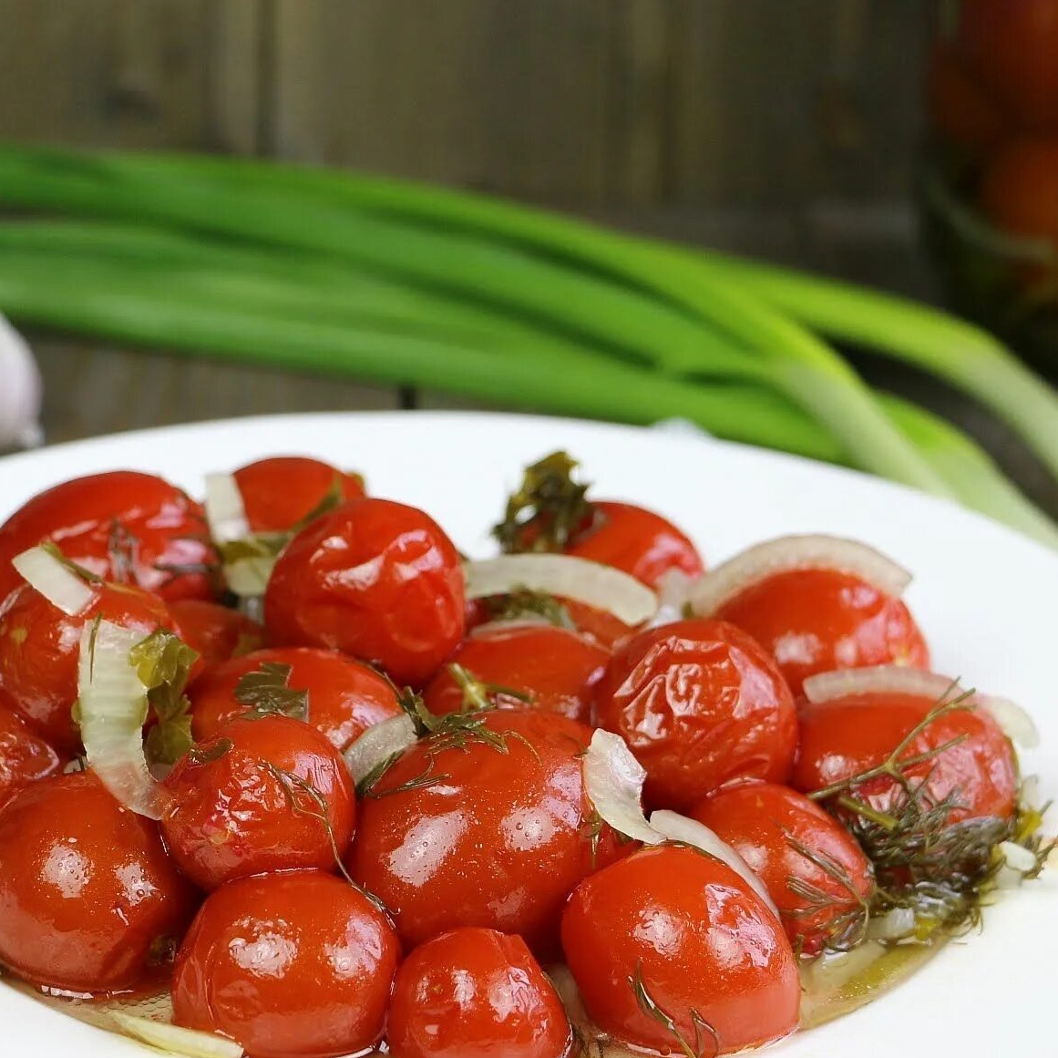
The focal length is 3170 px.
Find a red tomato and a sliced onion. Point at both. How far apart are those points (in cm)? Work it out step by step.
Red tomato: pixel (103, 539), depth ≈ 52.8 cm
Sliced onion: pixel (796, 559), depth ≈ 54.0 cm
Gap in the image plane ≈ 11.6 cm
Depth gap = 54.0 - 52.8 = 1.2 cm
Straight-line distance = sqrt(gap in the image plane^2 + depth gap^2) = sqrt(11.6^2 + 1.2^2) = 11.7 cm
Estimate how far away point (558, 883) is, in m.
0.473
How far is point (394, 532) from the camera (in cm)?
50.5
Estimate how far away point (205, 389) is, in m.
0.777
